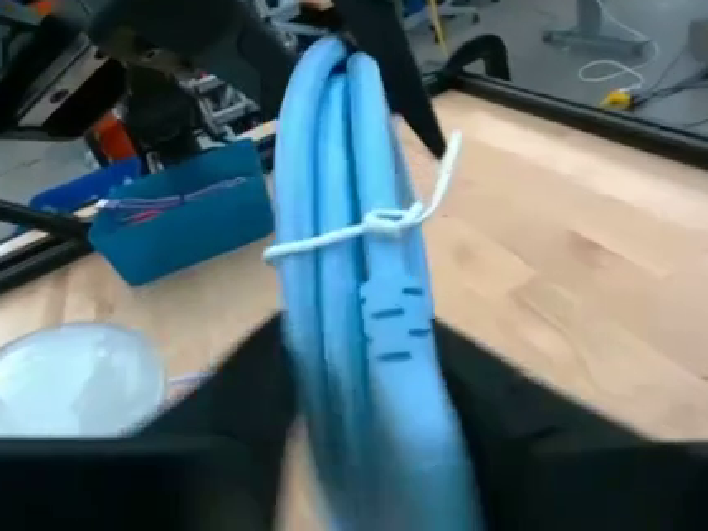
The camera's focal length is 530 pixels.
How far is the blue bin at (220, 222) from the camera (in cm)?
52.1
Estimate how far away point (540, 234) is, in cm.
40.5
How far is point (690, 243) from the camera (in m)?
0.344
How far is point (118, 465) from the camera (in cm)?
3.4
